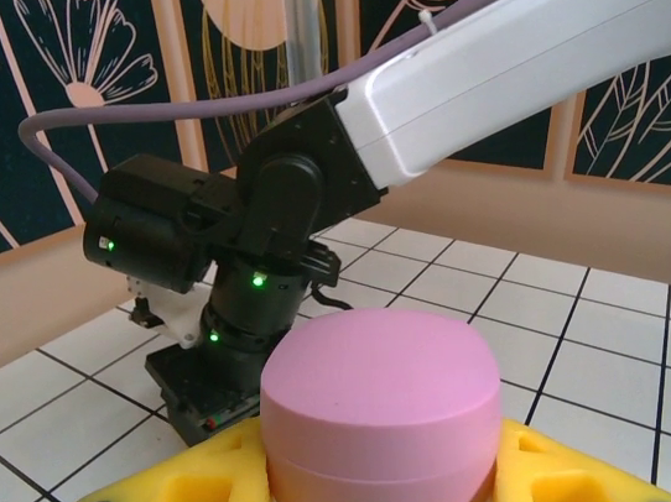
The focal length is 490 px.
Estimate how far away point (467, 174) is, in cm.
78.3
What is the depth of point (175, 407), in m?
0.313
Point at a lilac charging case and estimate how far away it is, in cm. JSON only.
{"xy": [381, 395], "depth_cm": 6.8}
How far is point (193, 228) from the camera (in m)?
0.268
